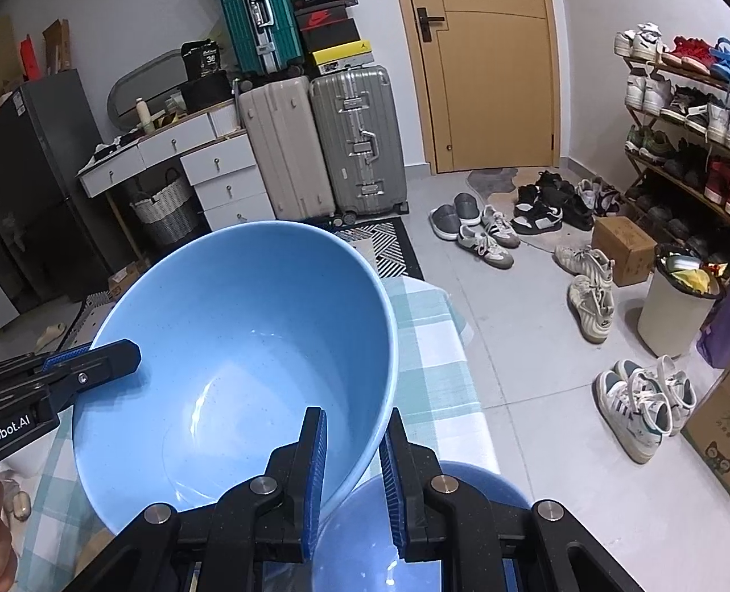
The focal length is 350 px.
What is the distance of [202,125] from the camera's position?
1457 millimetres

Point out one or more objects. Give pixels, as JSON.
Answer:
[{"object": "shoe rack", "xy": [697, 139]}]

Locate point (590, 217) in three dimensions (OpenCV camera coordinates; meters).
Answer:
(1.148, -0.425, 1.480)

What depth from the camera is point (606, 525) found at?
56.5cm

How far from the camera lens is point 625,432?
69.7 cm

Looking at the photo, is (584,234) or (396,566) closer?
(396,566)

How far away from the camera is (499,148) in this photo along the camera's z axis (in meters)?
2.188

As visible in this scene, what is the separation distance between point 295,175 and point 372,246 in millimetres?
547

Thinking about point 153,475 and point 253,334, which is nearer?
point 153,475

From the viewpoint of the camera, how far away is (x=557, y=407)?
865mm

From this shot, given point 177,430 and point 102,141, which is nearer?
point 177,430

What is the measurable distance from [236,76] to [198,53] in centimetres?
24.7

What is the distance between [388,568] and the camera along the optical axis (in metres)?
0.243

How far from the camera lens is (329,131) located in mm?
1549

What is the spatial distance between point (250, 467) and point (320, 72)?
178.3cm

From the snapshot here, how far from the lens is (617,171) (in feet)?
5.261

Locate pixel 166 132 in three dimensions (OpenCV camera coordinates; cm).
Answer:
(-99.3, -86.6, 143.0)

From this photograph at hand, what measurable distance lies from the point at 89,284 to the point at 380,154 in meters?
2.093
